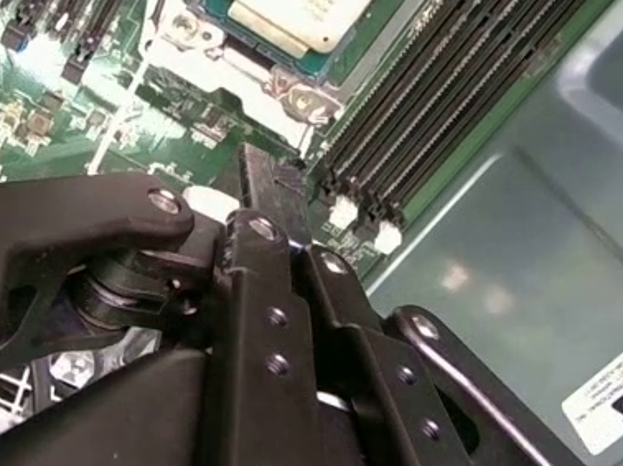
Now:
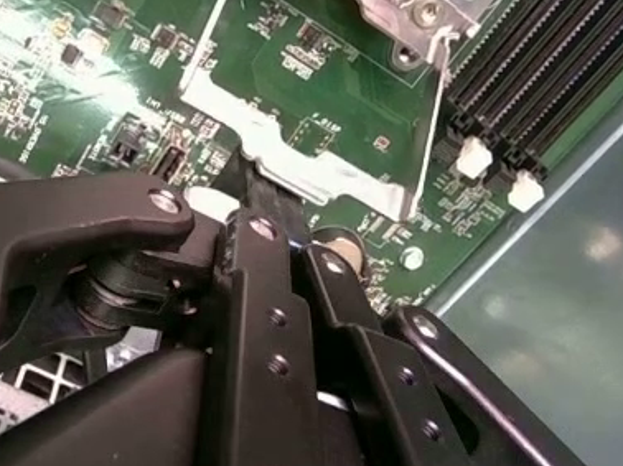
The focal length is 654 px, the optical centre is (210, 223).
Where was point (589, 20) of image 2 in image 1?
[433, 103]
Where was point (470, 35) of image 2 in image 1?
[338, 117]
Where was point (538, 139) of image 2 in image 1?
[400, 194]
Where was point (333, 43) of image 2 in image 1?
[231, 121]
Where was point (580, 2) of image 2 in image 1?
[423, 91]
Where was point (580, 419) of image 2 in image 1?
hidden
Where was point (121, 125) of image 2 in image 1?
hidden
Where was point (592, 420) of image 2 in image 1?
hidden
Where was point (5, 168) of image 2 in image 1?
out of view
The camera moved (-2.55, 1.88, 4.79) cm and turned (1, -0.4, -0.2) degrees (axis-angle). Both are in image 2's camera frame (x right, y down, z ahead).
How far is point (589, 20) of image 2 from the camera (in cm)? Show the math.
Same point in image 1: (433, 103)
Lens distortion: small
With the camera's turn undone = (433, 103) rotated by (-1, 0.4, 0.2) degrees = (438, 115)
Shift in x = 438 - 589 = -151 px
Pixels from centre = 438 - 210 = 228 px
Depth = (focal length * move right - pixels from centre * move ahead) / shift = (654 * (-2.55) - 228 * 4.79) / (-151) = (-1667.7 - 1092.12) / (-151) = -2759.82 / (-151) = 18.3 cm
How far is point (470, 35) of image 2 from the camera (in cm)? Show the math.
Same point in image 1: (338, 117)
Lens distortion: small
With the camera's turn undone = (338, 117) rotated by (-1, 0.4, 0.2) degrees = (343, 129)
Shift in x = 343 - 470 = -127 px
Pixels from centre = 343 - 210 = 133 px
Depth = (focal length * move right - pixels from centre * move ahead) / shift = (654 * (-2.55) - 133 * 4.79) / (-127) = (-1667.7 - 637.07) / (-127) = -2304.77 / (-127) = 18.1 cm
